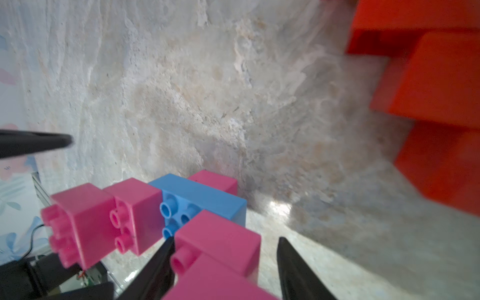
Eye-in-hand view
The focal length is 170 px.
Always grabbing the rightmost remaining item in view, which of the square pink plastic brick near x=77, y=218 or the blue brick near x=189, y=197 gets picked second?
the square pink plastic brick
If the square pink plastic brick near x=77, y=218 and the blue brick near x=189, y=197 were packed in a box in reverse order from how the photo shows them, which side would the square pink plastic brick near x=77, y=218 be on, left or right?
right
